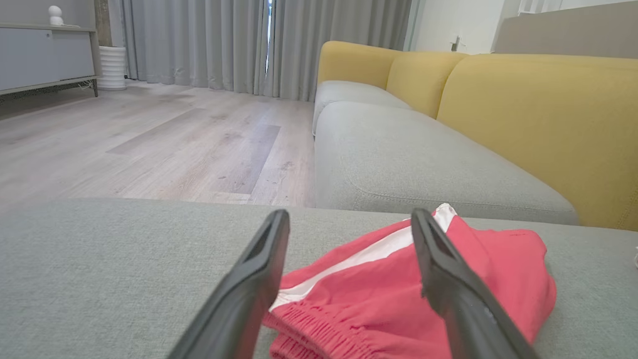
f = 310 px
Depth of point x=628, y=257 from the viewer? about 35.2 cm
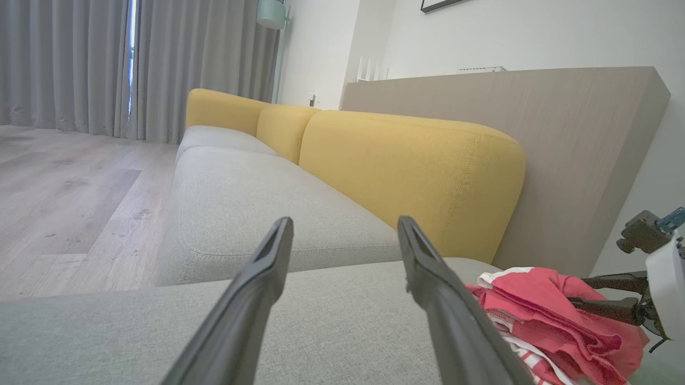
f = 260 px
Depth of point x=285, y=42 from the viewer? about 305.1 cm
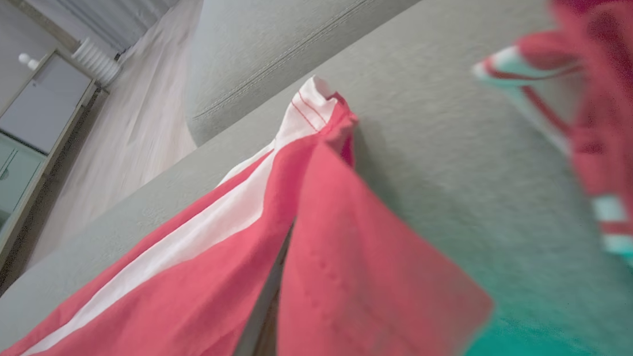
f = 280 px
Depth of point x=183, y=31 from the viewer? about 217.0 cm
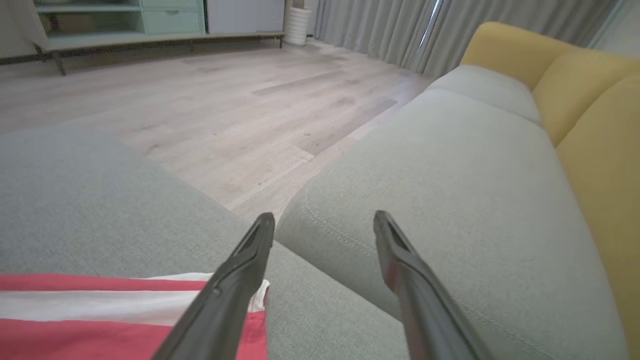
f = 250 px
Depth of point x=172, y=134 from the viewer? about 107.6 cm
